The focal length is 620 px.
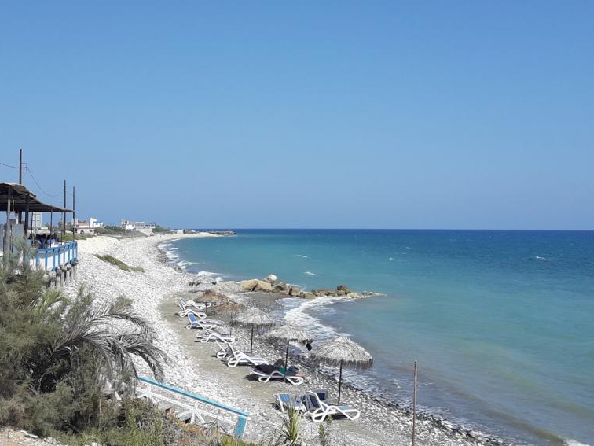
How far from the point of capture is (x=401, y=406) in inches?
632

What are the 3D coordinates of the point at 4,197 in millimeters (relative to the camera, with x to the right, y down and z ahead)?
(-8178, -719, 16827)

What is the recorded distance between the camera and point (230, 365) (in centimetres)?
1858

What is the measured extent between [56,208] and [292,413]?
14.5m

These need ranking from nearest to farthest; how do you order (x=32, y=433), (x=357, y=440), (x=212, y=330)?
1. (x=32, y=433)
2. (x=357, y=440)
3. (x=212, y=330)

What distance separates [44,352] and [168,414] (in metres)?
2.40

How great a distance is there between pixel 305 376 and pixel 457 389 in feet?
14.4

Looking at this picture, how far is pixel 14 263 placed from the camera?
8.49 meters

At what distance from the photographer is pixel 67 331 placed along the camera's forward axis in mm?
7974

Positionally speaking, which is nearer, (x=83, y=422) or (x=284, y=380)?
(x=83, y=422)

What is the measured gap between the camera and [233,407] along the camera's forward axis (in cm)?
1238

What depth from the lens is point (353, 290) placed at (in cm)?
4398

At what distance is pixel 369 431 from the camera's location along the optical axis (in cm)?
1390

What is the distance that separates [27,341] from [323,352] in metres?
10.8

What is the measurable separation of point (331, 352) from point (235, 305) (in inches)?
506

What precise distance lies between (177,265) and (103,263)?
25.8 metres

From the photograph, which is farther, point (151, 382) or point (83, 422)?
point (151, 382)

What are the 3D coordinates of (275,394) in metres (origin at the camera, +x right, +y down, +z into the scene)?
(-0.58, 4.50, 16.10)

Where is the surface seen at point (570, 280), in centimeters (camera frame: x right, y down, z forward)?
(2408, 513, 5622)

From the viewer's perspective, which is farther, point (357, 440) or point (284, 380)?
point (284, 380)

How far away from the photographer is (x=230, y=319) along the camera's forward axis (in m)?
26.1

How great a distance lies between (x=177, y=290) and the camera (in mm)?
38228

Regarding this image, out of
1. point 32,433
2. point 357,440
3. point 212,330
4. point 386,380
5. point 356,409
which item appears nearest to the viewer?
point 32,433
